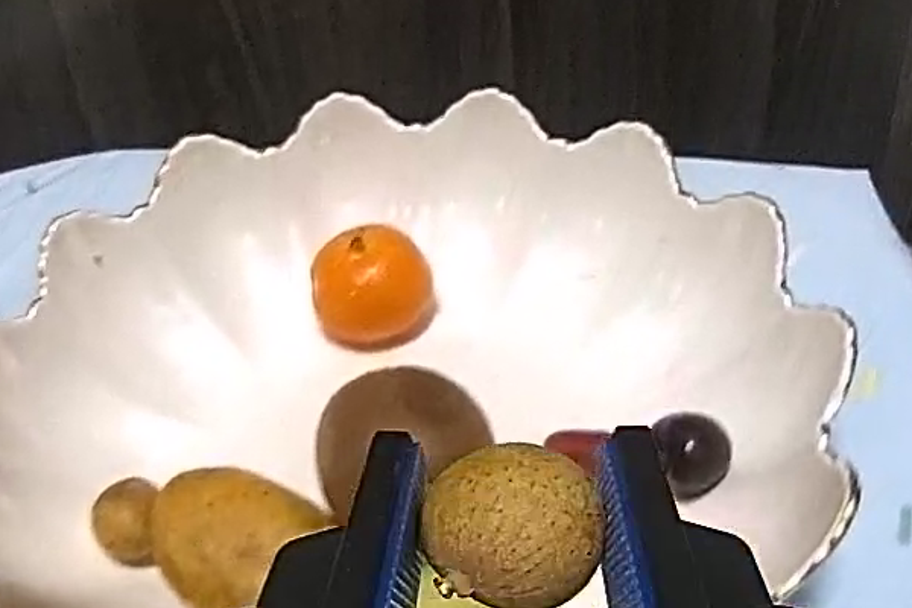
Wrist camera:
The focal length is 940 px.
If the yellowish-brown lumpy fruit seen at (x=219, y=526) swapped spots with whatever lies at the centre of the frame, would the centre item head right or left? Left
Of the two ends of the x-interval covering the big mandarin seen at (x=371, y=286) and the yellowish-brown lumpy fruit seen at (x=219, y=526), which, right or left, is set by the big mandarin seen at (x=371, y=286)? Right
